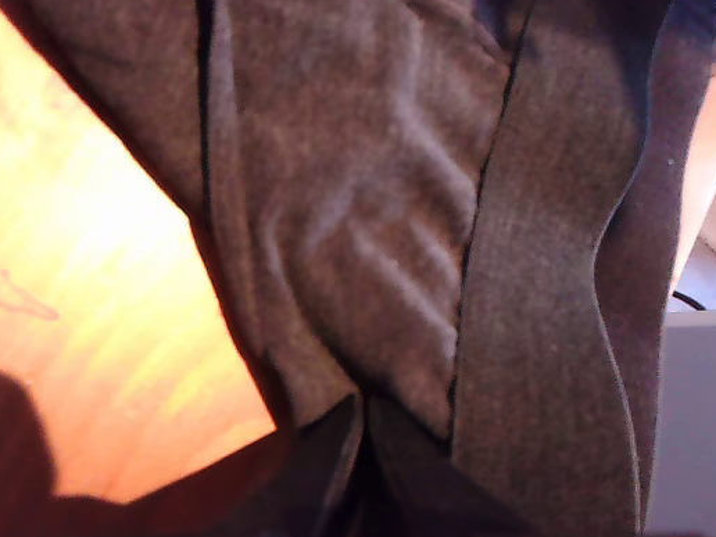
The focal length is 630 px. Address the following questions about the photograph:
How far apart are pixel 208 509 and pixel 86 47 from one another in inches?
3.37

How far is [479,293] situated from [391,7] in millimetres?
61

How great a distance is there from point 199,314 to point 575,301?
76 millimetres

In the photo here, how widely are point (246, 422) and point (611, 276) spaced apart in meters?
0.09

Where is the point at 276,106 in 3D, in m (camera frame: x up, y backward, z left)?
(0.030, -0.117, 0.015)

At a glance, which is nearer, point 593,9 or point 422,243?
point 422,243

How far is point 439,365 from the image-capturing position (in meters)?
0.12

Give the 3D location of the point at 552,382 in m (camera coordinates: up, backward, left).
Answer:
(-0.022, -0.123, -0.038)

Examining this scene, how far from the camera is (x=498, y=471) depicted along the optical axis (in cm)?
11.6

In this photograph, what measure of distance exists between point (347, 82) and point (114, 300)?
0.06 meters

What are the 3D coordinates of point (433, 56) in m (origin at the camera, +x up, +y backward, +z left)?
(0.045, -0.134, -0.016)

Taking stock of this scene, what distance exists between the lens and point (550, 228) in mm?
134

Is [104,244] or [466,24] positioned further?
[466,24]

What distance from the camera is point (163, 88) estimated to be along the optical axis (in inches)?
4.29

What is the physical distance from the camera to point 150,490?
0.12 meters

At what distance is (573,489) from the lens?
11.9 cm

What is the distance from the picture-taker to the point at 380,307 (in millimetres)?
117

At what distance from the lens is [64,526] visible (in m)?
0.11

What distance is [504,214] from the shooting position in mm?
133

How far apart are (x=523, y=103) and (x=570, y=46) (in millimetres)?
19
